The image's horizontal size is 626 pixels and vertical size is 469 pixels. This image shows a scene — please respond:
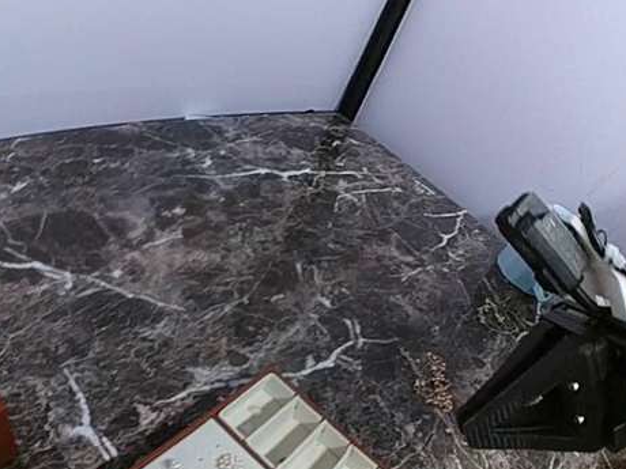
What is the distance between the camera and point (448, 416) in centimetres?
36.4

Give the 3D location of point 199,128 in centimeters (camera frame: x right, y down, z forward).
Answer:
(-14.7, -13.9, 58.6)

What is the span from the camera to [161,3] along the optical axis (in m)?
0.486

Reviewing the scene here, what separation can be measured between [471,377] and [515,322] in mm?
141

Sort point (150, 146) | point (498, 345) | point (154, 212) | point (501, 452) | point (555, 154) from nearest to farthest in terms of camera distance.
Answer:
point (501, 452) → point (154, 212) → point (498, 345) → point (150, 146) → point (555, 154)

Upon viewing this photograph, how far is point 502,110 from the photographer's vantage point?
712mm

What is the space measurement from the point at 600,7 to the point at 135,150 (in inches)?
27.09

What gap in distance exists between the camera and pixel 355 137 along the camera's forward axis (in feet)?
2.525

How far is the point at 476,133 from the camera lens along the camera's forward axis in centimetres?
75.3

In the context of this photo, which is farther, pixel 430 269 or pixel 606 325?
pixel 430 269

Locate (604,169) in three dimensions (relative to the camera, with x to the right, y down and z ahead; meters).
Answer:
(0.449, -0.103, 0.618)

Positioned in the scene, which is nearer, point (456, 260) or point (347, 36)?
point (456, 260)

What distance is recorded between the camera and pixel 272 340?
1.178 ft

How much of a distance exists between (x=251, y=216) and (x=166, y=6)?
28.1 cm

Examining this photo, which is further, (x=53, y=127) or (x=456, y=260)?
(x=456, y=260)

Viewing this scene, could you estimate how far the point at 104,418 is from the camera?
0.251 m

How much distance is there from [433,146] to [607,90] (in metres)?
0.328

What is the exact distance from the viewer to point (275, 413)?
0.923ft

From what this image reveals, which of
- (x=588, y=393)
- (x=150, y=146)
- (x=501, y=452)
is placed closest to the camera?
(x=588, y=393)

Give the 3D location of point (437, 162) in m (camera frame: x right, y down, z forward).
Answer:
(0.225, -0.130, 0.817)

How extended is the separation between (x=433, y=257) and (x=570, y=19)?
0.444 metres

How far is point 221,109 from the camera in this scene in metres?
0.676

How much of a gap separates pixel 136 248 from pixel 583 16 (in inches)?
27.40
